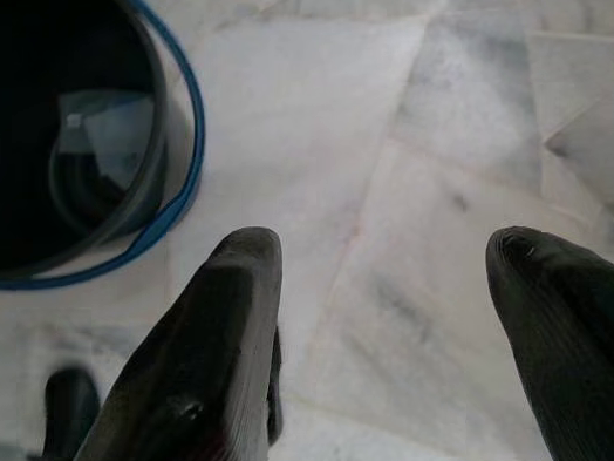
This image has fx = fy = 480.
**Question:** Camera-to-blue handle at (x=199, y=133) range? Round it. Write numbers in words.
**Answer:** Twenty-one inches

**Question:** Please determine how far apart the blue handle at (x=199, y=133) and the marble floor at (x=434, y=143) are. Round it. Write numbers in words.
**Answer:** Thirteen inches

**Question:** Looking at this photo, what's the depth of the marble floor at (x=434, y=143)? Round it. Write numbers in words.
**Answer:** Twenty-six inches

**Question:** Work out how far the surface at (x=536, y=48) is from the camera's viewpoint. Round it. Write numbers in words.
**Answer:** Twenty-six inches

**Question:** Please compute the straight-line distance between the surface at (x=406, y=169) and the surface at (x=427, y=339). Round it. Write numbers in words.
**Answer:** Nine inches

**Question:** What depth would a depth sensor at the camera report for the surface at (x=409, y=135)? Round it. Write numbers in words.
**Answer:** Twenty-six inches

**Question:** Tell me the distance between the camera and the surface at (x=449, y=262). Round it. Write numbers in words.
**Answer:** Twenty-six inches

